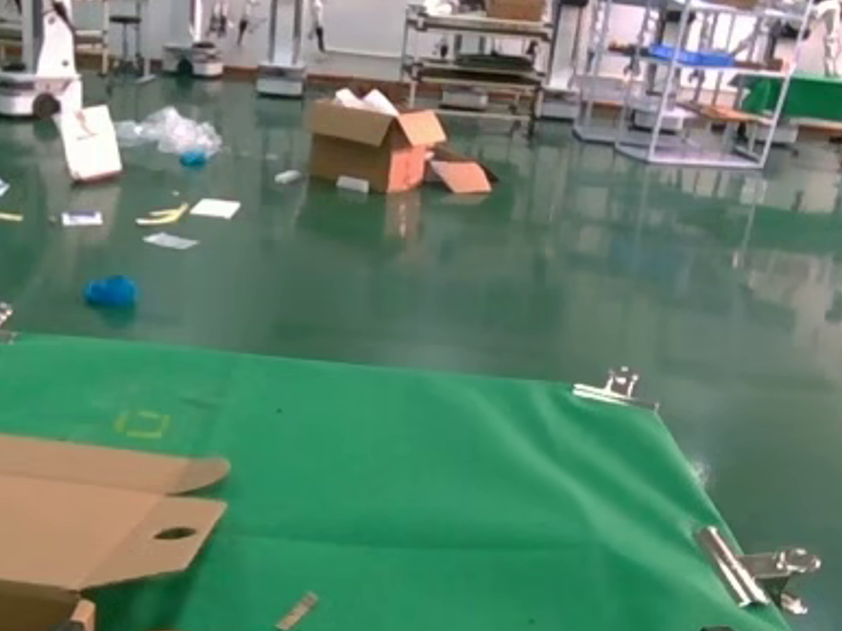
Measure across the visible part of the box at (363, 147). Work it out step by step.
Physical span: about 58.3 cm
Edge pixels: (312, 142), (425, 154)
Span in pixels = sqrt((425 - 312)^2 + (154 - 142)^2) = 114 px
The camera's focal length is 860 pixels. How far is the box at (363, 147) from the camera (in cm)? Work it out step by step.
Depth = focal length * physical span / span in pixels = 860 * 58.3 / 114 = 439.8 cm
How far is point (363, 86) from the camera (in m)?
6.621
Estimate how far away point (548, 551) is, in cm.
55.8
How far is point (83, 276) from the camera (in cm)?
298.5
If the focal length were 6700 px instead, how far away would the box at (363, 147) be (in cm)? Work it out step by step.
Depth = focal length * physical span / span in pixels = 6700 * 58.3 / 114 = 3426.4 cm
